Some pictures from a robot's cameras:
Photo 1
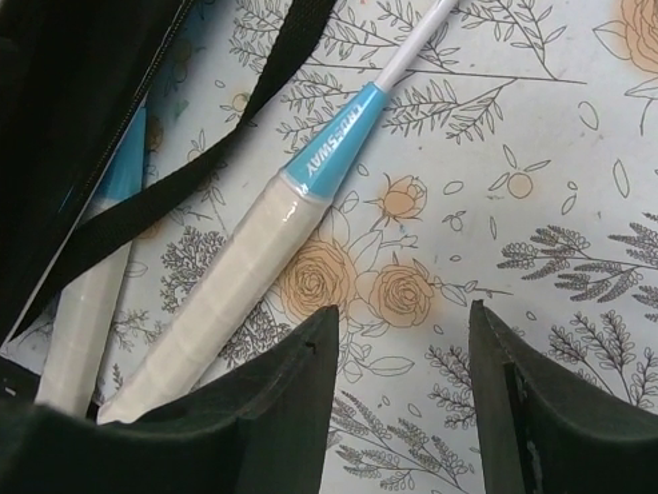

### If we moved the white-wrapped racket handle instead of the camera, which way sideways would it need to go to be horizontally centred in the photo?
right

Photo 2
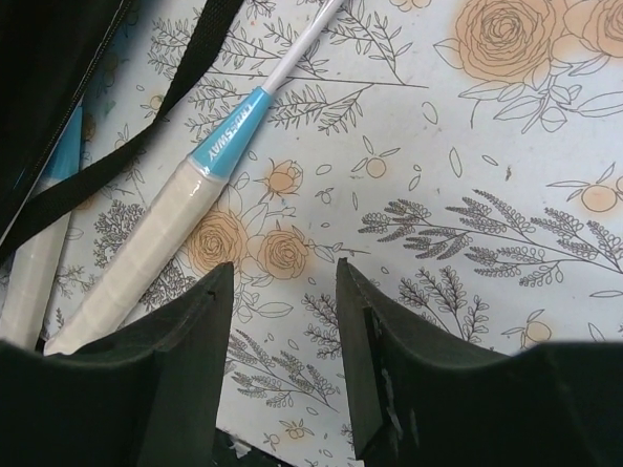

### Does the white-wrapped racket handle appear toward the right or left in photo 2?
left

